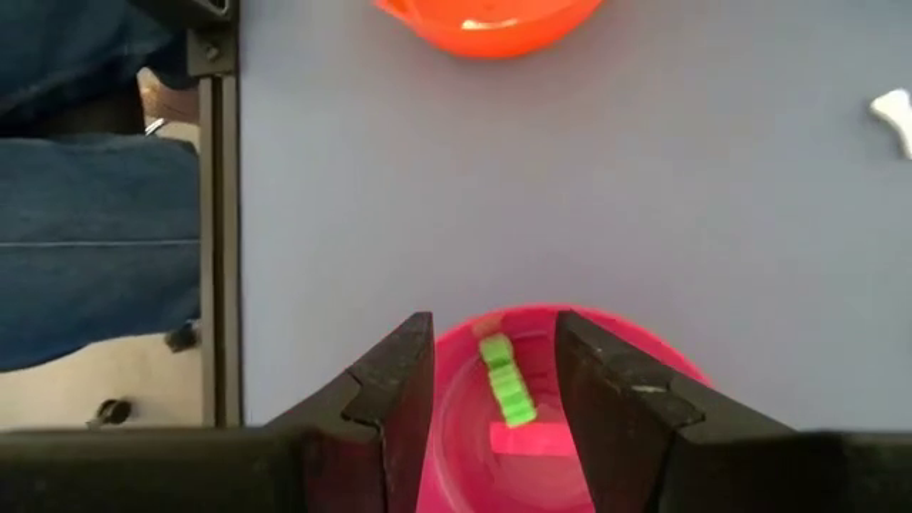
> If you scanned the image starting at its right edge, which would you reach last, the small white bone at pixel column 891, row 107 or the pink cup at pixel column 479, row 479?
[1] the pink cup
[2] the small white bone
[1]
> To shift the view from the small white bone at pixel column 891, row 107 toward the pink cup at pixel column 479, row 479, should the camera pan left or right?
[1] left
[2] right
[1]
